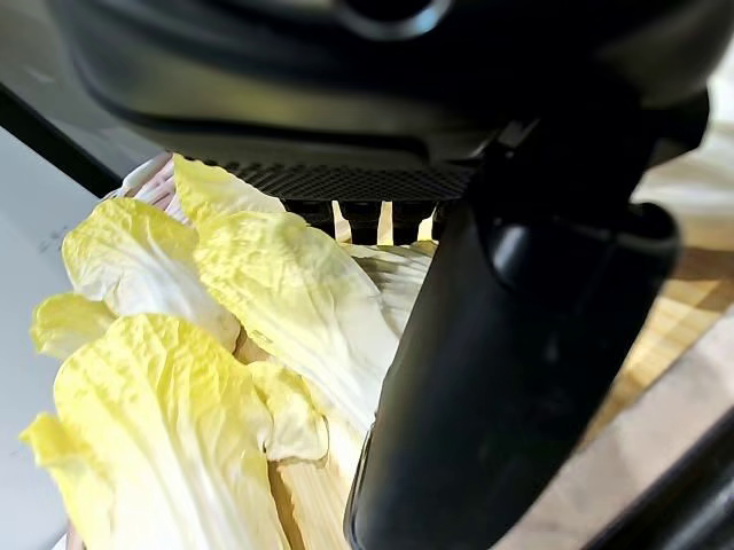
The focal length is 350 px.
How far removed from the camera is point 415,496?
6.9cm

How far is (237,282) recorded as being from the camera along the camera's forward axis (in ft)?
0.456

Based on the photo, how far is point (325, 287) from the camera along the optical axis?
0.434 ft

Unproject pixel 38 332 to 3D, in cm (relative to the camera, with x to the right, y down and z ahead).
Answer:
(-22.6, 3.2, 22.8)

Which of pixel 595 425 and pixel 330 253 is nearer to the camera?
pixel 595 425

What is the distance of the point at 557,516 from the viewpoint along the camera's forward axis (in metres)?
0.080

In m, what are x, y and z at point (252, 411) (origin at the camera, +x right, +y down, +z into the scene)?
(-0.061, 0.060, 0.164)

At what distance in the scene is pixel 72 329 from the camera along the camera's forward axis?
23.6 centimetres

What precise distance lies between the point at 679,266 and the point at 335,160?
0.358ft

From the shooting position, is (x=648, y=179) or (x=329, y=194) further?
(x=648, y=179)

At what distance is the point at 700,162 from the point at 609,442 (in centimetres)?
9.5

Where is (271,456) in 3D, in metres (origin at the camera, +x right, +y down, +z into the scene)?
(-0.052, 0.079, 0.161)

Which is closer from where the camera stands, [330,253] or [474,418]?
[474,418]

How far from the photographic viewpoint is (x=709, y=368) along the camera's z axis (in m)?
0.078

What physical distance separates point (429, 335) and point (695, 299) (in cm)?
8.6

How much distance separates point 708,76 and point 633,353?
0.072 m

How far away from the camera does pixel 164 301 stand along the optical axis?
0.752ft

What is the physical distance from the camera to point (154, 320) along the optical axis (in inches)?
6.86

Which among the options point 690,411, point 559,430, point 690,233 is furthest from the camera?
point 690,233

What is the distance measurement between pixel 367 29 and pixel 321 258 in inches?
3.96

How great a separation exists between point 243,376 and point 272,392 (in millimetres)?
16

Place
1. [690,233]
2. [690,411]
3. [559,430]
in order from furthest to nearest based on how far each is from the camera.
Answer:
[690,233], [690,411], [559,430]

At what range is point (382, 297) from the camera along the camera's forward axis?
0.136 m
